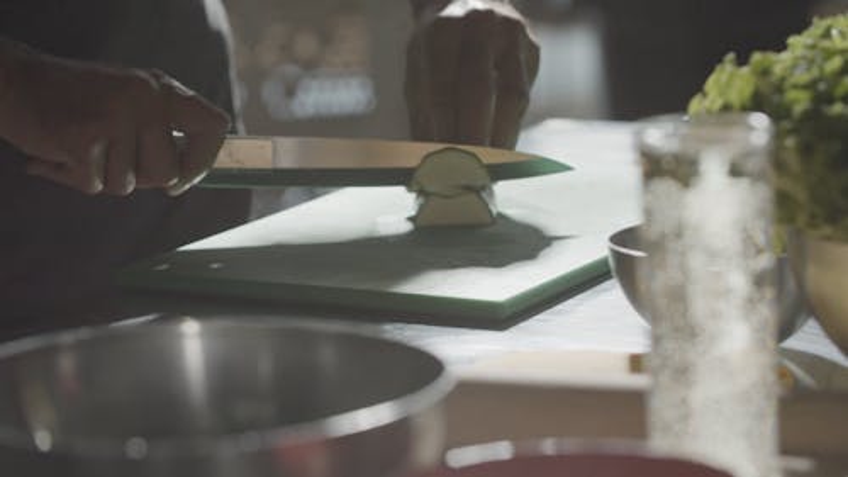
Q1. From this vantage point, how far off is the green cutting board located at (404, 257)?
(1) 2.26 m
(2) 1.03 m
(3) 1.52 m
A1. (3)

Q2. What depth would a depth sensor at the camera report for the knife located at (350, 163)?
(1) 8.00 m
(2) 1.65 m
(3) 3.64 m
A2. (2)

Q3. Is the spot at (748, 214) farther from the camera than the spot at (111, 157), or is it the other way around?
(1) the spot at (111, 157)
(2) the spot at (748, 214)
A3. (1)

